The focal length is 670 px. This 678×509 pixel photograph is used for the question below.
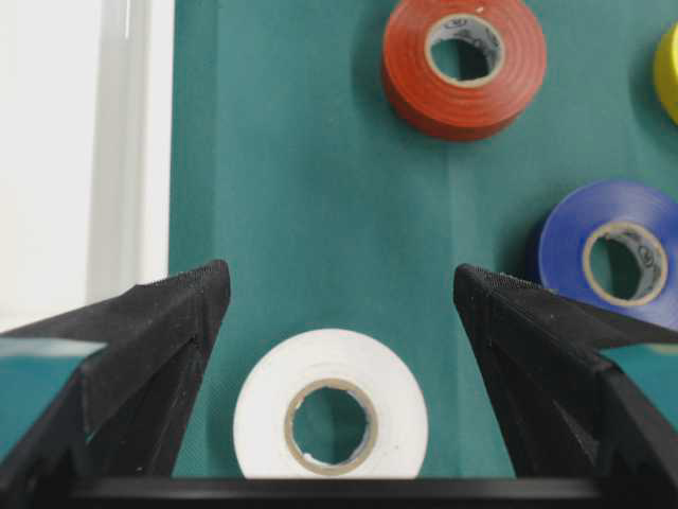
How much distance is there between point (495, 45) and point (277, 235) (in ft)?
0.433

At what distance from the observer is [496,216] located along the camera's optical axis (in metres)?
0.306

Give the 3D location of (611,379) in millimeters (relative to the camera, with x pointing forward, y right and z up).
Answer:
(92, 39, -18)

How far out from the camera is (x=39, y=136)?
0.296 m

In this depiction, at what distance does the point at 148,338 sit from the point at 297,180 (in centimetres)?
19.8

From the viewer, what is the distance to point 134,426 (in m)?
0.127

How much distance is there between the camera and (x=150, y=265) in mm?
251

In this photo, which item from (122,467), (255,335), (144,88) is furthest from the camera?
(255,335)

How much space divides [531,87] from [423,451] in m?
0.164

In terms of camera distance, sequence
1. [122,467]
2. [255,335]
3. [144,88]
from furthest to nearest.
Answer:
[255,335], [144,88], [122,467]

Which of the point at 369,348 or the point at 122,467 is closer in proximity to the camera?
the point at 122,467

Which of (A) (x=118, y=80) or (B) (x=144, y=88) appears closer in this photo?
(B) (x=144, y=88)

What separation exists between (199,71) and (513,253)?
0.166m

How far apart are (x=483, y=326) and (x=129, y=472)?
76mm

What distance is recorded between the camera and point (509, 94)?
29.8cm

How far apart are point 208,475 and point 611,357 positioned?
21.2 cm

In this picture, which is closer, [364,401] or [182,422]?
[182,422]

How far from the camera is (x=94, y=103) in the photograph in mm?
301

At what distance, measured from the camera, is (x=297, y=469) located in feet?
0.836

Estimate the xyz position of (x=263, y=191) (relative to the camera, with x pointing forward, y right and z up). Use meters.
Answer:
(0.301, -0.029, 0.026)

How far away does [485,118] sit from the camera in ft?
0.969

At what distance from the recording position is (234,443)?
0.275 m

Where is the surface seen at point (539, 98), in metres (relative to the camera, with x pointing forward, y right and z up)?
(0.320, 0.101, 0.072)
